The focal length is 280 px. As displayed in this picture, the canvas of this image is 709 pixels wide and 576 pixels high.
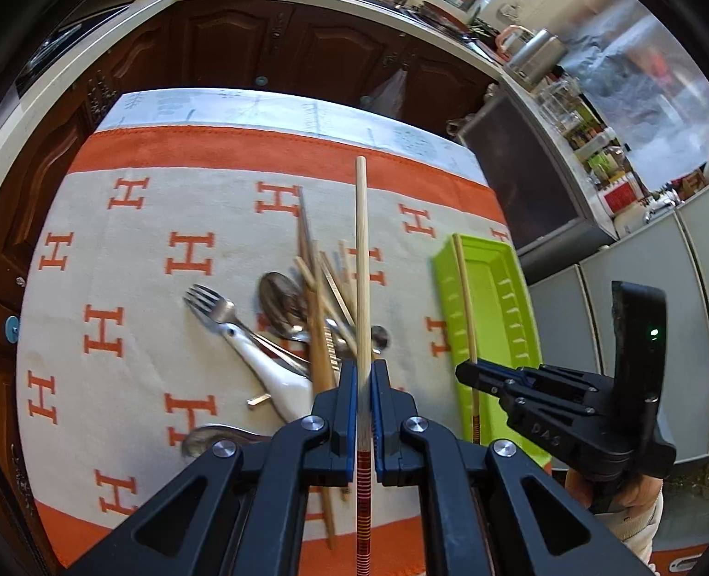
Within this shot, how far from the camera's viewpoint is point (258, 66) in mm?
640

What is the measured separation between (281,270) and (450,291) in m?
0.170

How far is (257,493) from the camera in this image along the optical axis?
50mm

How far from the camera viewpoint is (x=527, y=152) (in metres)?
0.666

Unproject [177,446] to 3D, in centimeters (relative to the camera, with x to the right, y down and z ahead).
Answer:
(-13.7, 12.0, 16.2)

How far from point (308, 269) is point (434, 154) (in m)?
0.327

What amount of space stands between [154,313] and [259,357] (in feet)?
0.328

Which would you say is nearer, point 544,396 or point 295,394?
point 544,396

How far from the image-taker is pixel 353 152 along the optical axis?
0.343 m

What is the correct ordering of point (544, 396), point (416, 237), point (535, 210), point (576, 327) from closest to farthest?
point (544, 396) → point (416, 237) → point (576, 327) → point (535, 210)

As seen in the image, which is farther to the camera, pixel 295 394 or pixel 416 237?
pixel 416 237

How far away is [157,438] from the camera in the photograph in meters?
0.157

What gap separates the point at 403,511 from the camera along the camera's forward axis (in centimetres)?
20.4

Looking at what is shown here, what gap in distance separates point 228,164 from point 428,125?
94.8 cm

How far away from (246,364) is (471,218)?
1.165 ft

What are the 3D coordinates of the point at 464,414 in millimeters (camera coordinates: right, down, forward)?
(116, 132, 262)

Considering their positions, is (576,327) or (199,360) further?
(576,327)

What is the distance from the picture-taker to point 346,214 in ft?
0.981

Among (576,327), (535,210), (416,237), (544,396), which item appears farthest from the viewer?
(535,210)

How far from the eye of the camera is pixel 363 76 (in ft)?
2.413

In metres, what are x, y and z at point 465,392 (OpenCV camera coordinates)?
(0.116, 0.108, 0.265)

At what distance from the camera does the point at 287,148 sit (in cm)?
30.4

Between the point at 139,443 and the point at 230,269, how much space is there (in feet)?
0.560
